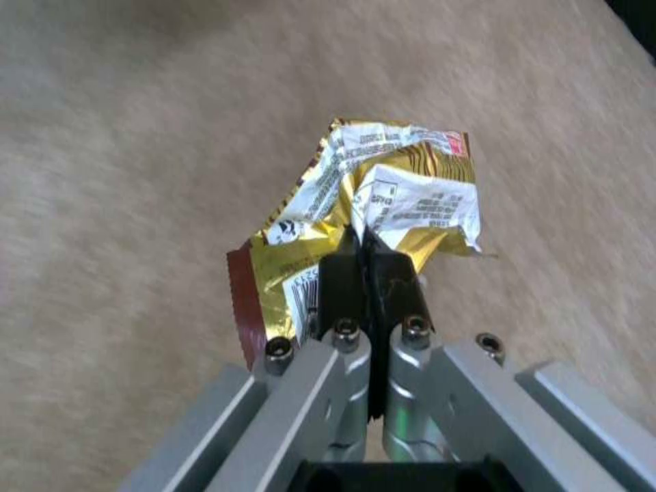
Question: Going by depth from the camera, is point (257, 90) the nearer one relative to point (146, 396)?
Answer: nope

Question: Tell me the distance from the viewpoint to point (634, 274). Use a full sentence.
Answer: Relative to the camera, point (634, 274) sits at a depth of 38.4 cm.

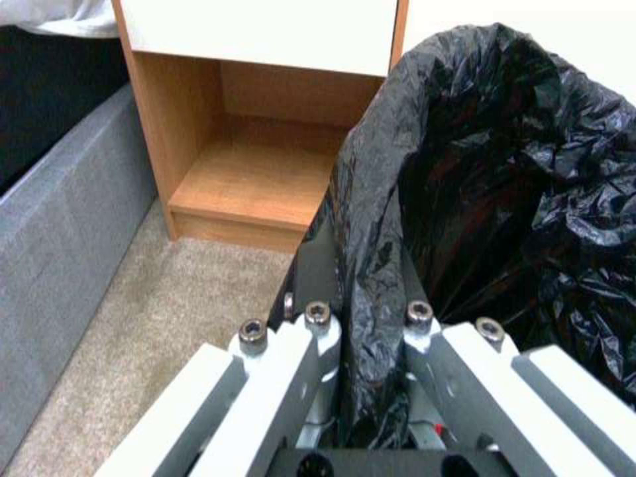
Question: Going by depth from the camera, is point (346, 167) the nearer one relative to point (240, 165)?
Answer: yep

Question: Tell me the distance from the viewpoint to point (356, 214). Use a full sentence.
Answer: Relative to the camera, point (356, 214) sits at a depth of 10.7 cm.

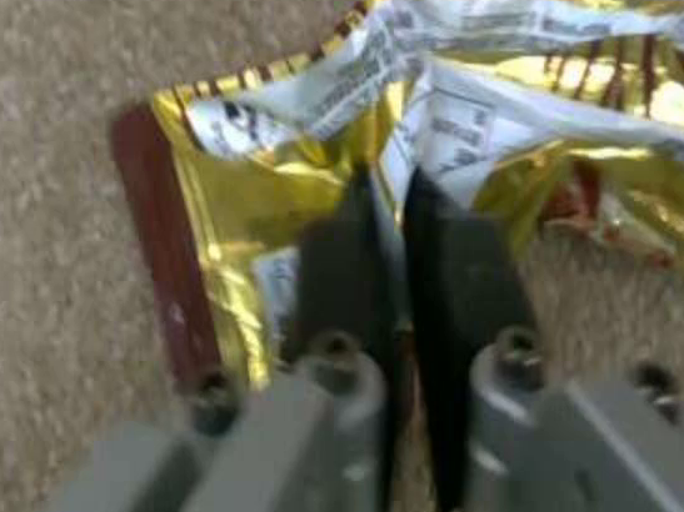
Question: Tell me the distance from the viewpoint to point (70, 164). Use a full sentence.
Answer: Relative to the camera, point (70, 164) sits at a depth of 12.1 cm.

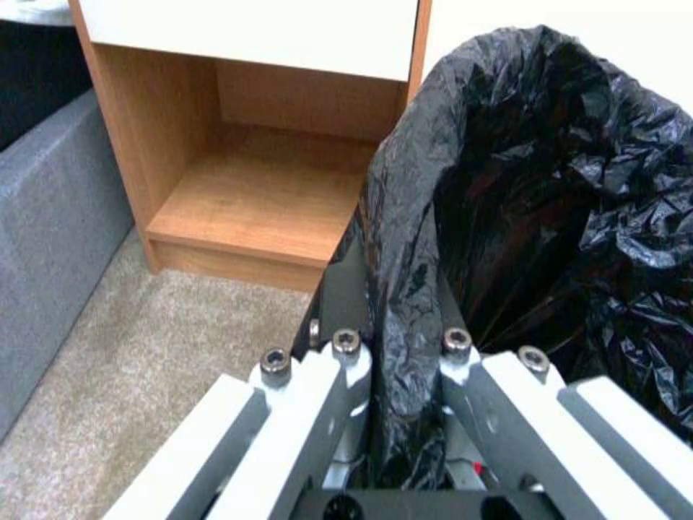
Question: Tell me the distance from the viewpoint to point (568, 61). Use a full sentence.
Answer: Relative to the camera, point (568, 61) sits at a depth of 15.4 cm.

